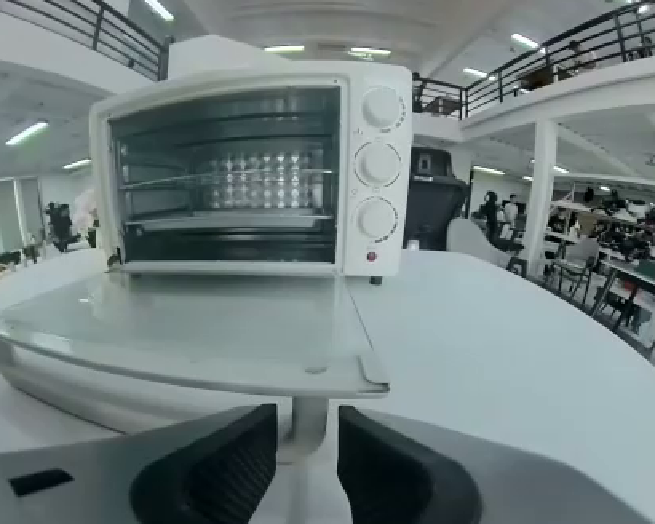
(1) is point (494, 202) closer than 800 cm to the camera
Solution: yes
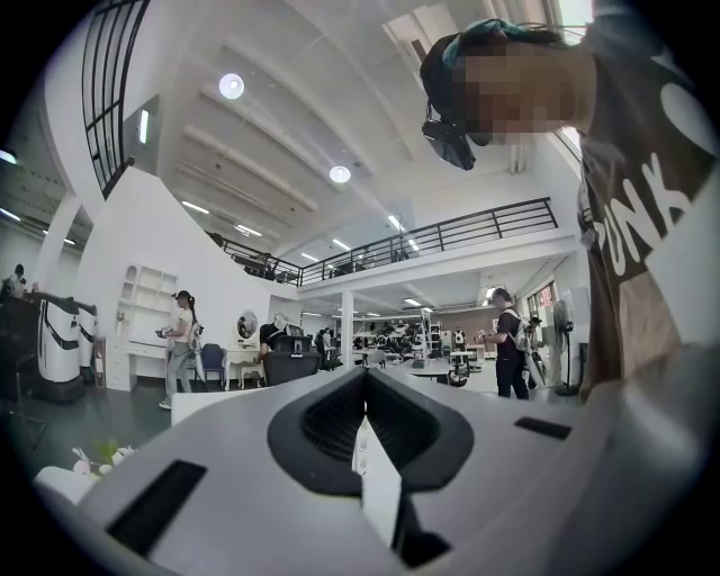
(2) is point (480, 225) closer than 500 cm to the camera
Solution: yes
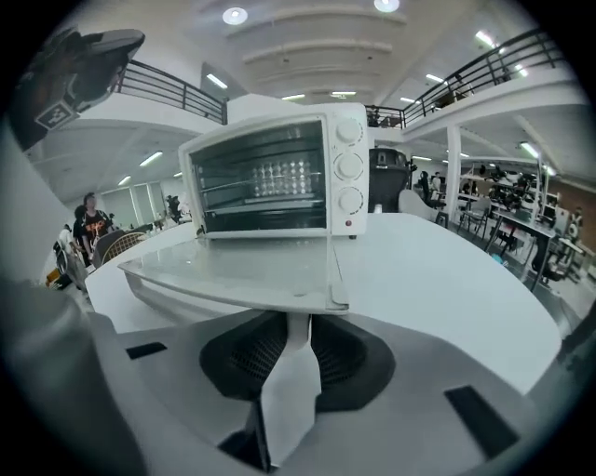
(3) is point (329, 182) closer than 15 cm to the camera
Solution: no
